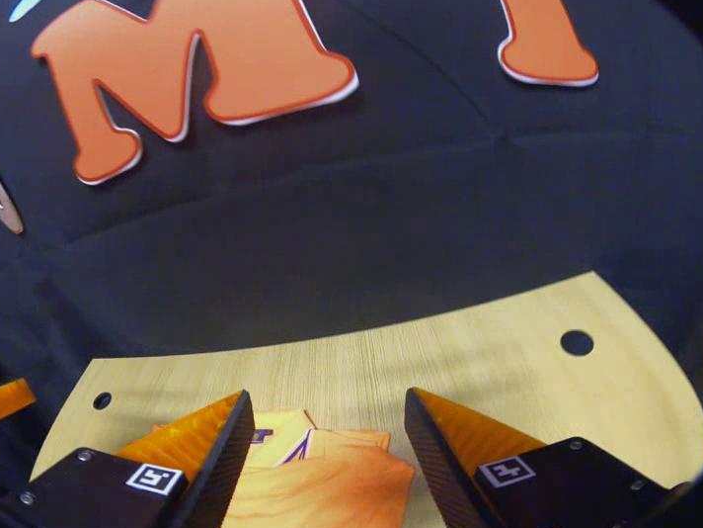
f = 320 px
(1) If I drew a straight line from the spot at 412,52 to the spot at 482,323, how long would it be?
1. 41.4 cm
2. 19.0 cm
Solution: 1
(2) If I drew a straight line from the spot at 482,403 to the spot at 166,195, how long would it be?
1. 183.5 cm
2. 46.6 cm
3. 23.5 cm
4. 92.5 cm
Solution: 2
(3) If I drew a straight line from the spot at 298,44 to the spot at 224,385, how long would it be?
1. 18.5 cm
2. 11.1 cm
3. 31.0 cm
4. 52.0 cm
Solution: 4
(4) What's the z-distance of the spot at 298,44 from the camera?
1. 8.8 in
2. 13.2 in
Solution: 1
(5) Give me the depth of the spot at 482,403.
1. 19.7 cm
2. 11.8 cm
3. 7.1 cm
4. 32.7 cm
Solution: 4
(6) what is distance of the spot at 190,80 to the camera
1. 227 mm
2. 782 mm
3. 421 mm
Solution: 1
